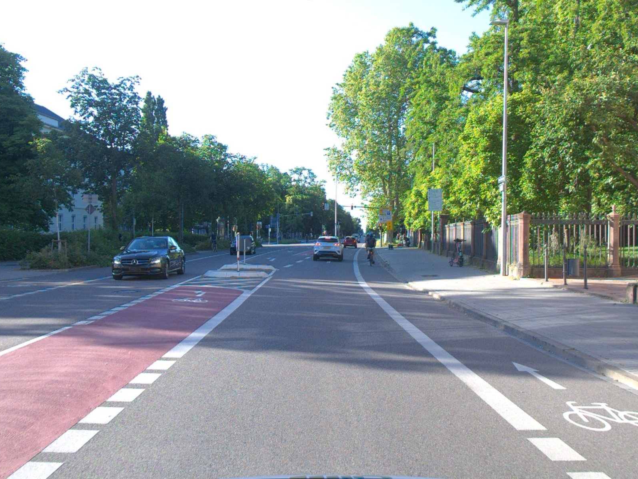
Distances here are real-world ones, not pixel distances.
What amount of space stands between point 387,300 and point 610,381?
8587 mm

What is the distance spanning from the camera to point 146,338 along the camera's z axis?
30.0ft

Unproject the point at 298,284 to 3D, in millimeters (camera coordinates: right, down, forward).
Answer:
(-605, 1304, 19410)

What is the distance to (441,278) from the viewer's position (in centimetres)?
2254

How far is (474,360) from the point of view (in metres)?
7.84

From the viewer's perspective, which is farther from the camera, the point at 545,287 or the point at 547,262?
the point at 547,262

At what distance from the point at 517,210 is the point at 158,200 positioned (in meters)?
29.2

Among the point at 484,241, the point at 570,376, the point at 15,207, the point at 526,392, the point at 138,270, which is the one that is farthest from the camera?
the point at 15,207

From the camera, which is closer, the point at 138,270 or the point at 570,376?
the point at 570,376

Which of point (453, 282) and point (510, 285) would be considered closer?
point (510, 285)

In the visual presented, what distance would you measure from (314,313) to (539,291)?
6568mm

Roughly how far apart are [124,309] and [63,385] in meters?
6.23

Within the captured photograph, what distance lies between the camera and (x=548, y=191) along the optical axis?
27.0 m

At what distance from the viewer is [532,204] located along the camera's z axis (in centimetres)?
2487

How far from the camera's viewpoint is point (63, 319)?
1102 cm

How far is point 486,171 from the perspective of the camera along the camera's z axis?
85.2ft

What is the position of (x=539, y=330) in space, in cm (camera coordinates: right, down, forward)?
(339, 133, 996)

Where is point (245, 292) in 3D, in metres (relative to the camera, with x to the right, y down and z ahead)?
(-1.91, 1.31, 16.71)

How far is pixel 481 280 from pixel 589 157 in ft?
17.6

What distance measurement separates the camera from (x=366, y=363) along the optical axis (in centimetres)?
766

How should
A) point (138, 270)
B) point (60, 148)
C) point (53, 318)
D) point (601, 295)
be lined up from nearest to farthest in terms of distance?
1. point (53, 318)
2. point (601, 295)
3. point (138, 270)
4. point (60, 148)

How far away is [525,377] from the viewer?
274 inches

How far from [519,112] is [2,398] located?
72.4 feet
